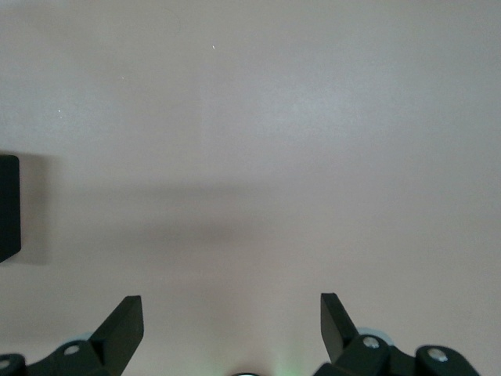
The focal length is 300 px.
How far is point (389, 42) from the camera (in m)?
0.588
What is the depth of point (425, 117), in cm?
60.7
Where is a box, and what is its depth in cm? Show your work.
Pixel: (7, 208)
Opposite edges: (10, 155), (10, 256)
Size in the image = 256 - 155 = 101 px
Physical size ~ 21.8 cm
Distance = focal length * physical size / size in the image = 300 * 21.8 / 101 = 64.8 cm
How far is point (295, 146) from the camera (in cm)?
62.7
